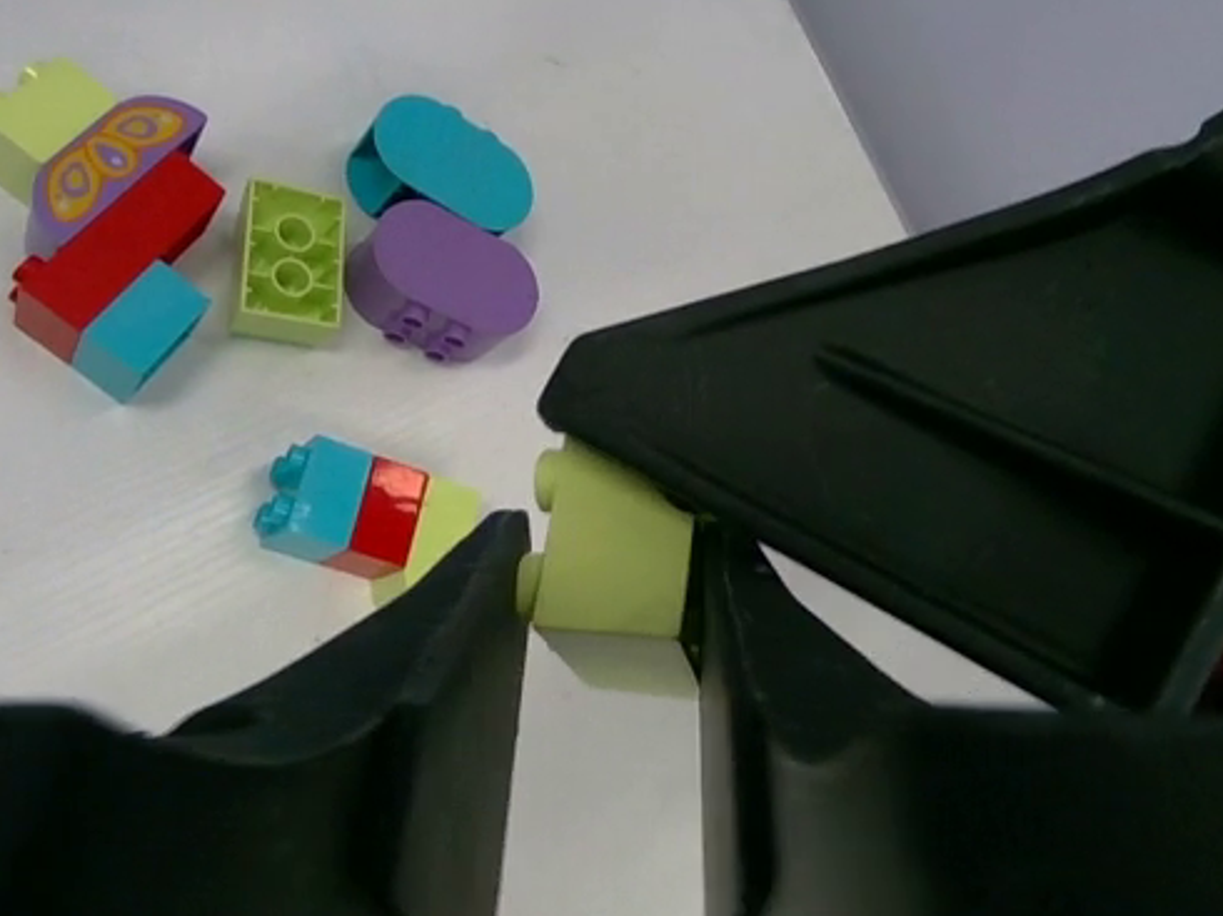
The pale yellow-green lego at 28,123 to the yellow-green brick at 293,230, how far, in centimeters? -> 8 centimeters
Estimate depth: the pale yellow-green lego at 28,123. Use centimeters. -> 27 centimeters
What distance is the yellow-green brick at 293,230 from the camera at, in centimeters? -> 32 centimeters
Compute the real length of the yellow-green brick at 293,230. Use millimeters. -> 50 millimeters
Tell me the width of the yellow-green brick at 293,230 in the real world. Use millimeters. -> 31 millimeters
